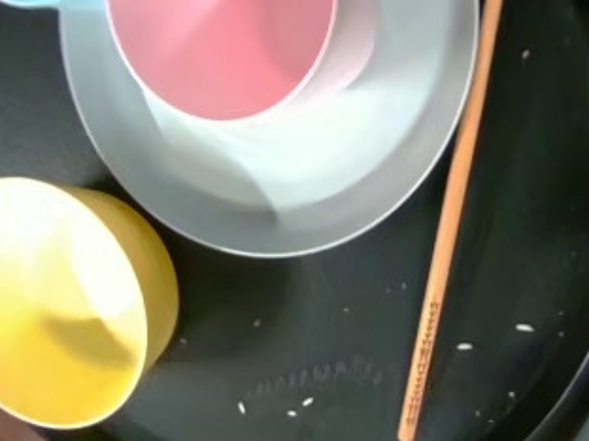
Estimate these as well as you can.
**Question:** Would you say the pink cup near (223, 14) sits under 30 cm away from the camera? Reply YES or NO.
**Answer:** YES

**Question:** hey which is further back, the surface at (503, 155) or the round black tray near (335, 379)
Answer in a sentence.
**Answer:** Of the two, the surface at (503, 155) and the round black tray near (335, 379), the farther is the round black tray near (335, 379).

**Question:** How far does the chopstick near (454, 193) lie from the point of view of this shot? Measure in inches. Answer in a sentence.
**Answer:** From where the picture was taken, the chopstick near (454, 193) is about 9.7 in away.

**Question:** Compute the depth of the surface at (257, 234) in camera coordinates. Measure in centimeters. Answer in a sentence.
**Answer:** From the viewpoint of this photo, the surface at (257, 234) is 28.6 cm away.

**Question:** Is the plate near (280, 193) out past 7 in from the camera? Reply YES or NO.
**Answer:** YES

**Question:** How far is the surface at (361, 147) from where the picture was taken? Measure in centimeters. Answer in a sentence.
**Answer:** The range from the camera to the surface at (361, 147) is 26.9 cm.

